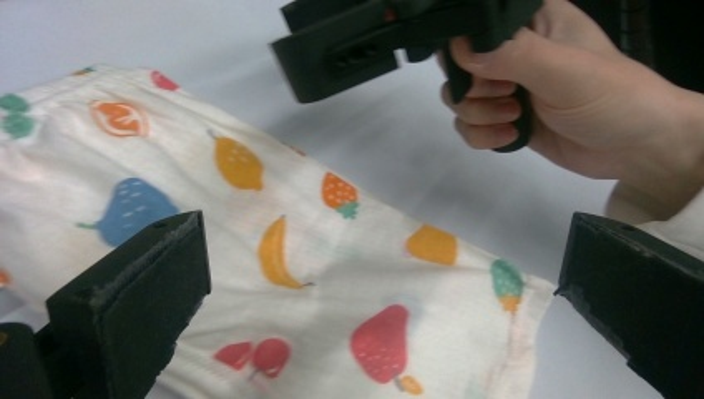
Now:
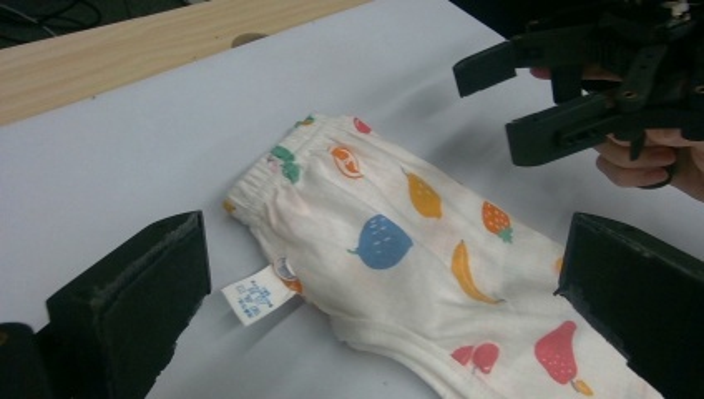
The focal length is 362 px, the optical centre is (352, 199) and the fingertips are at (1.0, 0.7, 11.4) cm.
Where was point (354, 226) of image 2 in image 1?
[101, 195]
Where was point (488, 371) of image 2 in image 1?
[275, 374]
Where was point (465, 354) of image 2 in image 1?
[242, 355]
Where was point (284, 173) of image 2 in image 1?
[5, 127]
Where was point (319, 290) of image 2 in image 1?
[22, 278]
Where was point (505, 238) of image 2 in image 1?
[347, 213]
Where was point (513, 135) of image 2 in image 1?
[284, 58]
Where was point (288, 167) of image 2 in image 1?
[13, 119]
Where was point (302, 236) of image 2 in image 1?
[3, 206]
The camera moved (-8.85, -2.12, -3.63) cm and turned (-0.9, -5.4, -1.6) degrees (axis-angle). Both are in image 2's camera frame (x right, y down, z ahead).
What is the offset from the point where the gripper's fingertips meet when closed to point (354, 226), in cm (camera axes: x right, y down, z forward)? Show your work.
Same point in image 1: (101, 195)
Lens distortion: small
Without the rotation = (101, 195) rotated by (0.9, 5.4, 1.6) degrees = (149, 184)
Parallax in x = 149 − 354 = -205 px
Pixels from centre = 149 − 352 = -203 px
Depth = (focal length × move right − pixels from centre × move ahead) / parallax = (362 × (-8.85) − (-203) × (-3.63)) / (-205) = (-3203.7 − 736.89) / (-205) = -3940.59 / (-205) = 19.2 cm
Right of the camera = (x − centre x) × depth / focal length = (354 − 352) × 19.2 / 362 = 0.1 cm
Down from the camera = (y − centre y) × depth / focal length = (226 − 199) × 19.2 / 362 = 1.4 cm
From the fingertips = (right, down, depth) − fingertips = (0.1, 1.4, 19.2) − (1.0, 0.7, 11.4) = (-0.9, 0.7, 7.8) cm
Would the fingertips close on that exact spot? no
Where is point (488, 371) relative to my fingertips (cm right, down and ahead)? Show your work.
Same point in image 1: (275, 374)
Lens distortion: small
Without the rotation = (275, 374) rotated by (0.9, 5.4, 1.6) degrees = (306, 363)
Parallax in x = 306 − 488 = -182 px
Pixels from centre = 306 − 352 = -46 px
Depth = (focal length × move right − pixels from centre × move ahead) / parallax = (362 × (-8.85) − (-46) × (-3.63)) / (-182) = (-3203.7 − 166.98) / (-182) = -3370.68 / (-182) = 18.5 cm
Right of the camera ≈ 7.1 cm
Down from the camera ≈ 8.9 cm
From the fingertips = (right, down, depth) − fingertips = (7.1, 8.9, 18.5) − (1.0, 0.7, 11.4) = (6.1, 8.2, 7.1) cm
Would the fingertips close on that exact spot? no
